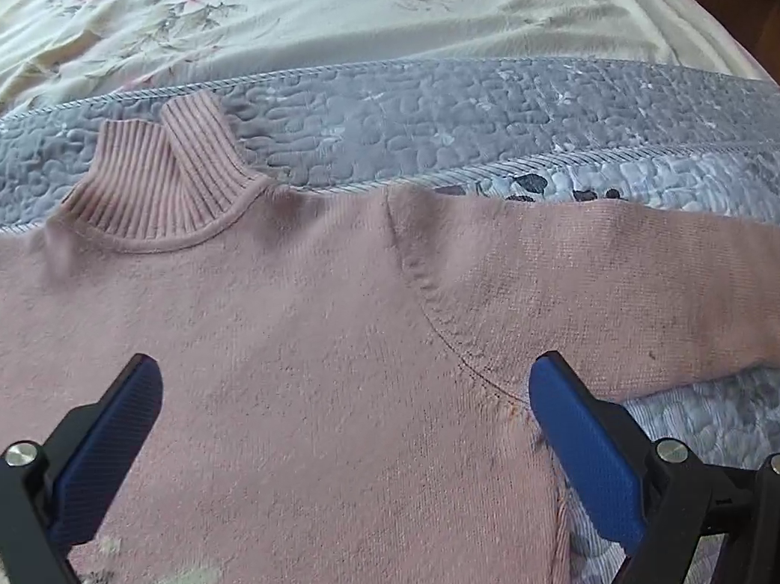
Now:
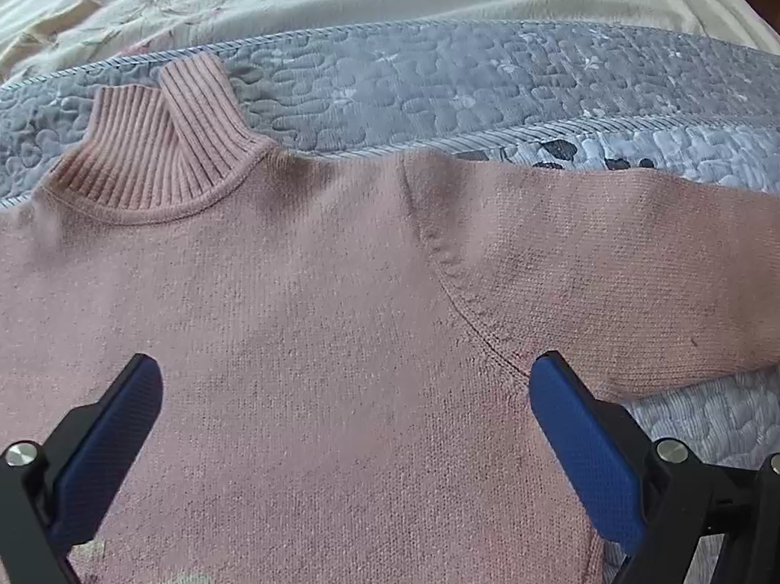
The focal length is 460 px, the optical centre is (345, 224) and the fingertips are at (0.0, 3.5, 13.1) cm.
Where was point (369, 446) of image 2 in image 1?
[358, 449]
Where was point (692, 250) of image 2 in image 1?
[653, 272]
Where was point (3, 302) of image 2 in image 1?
[18, 322]
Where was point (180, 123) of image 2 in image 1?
[182, 159]
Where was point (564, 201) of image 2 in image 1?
[534, 231]
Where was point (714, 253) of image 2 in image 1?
[674, 273]
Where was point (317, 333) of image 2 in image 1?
[311, 351]
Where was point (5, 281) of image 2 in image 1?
[20, 303]
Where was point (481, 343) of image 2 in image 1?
[456, 359]
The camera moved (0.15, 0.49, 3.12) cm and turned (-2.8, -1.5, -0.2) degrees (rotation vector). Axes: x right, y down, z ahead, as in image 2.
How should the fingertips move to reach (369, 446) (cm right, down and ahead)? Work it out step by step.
Match in image 1: (358, 449)
Lens distortion: too large to triangulate
Depth ≈ 19.2 cm
Right of the camera ≈ 1.1 cm
Down from the camera ≈ 10.1 cm
Offset = (right, down, depth) − fingertips = (1.1, 10.1, 19.2) − (0.0, 3.5, 13.1) = (1.1, 6.6, 6.1) cm
Would closing now pinch that exact spot? no
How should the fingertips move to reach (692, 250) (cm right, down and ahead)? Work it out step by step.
Match in image 1: (653, 272)
Lens distortion: too large to triangulate
Depth ≈ 22.1 cm
Right of the camera ≈ 21.1 cm
Down from the camera ≈ 1.6 cm
Offset = (right, down, depth) − fingertips = (21.1, 1.6, 22.1) − (0.0, 3.5, 13.1) = (21.1, -1.9, 9.0) cm
Would closing now pinch that exact spot? no
